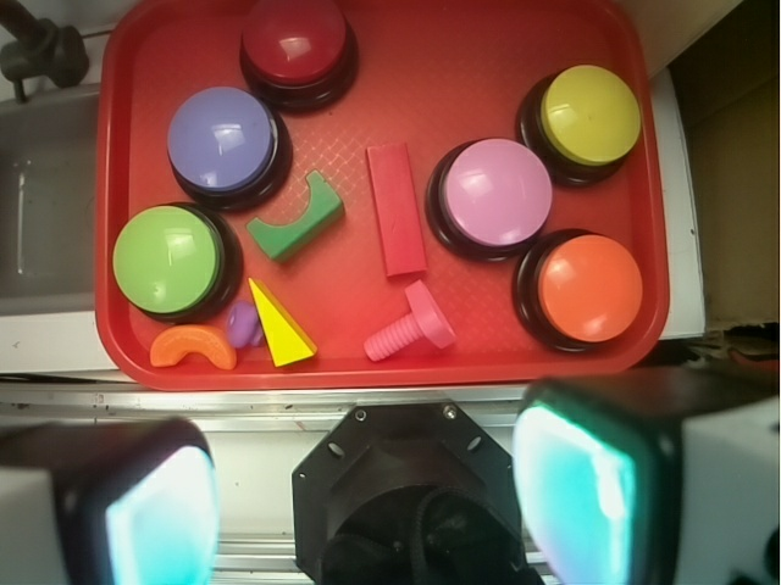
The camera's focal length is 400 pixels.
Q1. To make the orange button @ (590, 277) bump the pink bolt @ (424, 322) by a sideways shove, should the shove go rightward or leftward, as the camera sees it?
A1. Leftward.

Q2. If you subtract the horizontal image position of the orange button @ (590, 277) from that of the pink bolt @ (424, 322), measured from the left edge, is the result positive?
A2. No.

